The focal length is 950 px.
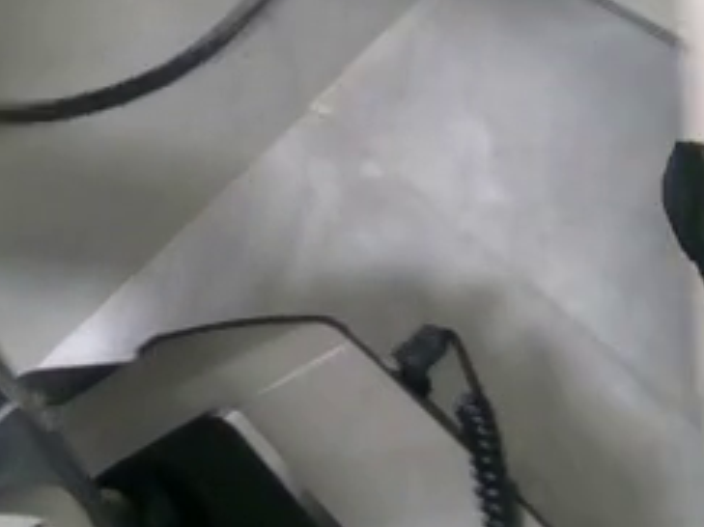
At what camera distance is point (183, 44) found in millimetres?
849

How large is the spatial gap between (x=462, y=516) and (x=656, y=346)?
29.1 centimetres

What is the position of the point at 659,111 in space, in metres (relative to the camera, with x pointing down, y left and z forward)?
(-0.147, -0.290, 0.926)

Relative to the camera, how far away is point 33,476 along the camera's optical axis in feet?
1.57

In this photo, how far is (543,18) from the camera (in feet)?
3.28

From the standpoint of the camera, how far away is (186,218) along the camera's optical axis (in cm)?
100.8

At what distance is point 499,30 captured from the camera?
1.02 meters

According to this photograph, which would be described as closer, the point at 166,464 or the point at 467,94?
the point at 166,464

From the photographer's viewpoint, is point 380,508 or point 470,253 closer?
point 380,508

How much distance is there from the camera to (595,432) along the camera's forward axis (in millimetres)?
829

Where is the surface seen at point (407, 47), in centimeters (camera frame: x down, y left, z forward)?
(-23.8, -5.9, 103.6)

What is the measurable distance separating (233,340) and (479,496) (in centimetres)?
21.4

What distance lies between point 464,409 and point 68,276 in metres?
0.48

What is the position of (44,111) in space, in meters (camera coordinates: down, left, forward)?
(-0.134, 0.270, 0.801)

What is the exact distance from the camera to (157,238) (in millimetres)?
998

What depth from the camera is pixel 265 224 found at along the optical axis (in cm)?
102.9

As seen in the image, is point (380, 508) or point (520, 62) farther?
point (520, 62)

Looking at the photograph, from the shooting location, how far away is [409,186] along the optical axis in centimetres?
98.8

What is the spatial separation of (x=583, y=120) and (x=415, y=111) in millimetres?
175

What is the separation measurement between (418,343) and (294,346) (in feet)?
0.30

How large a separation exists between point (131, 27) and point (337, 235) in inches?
12.48
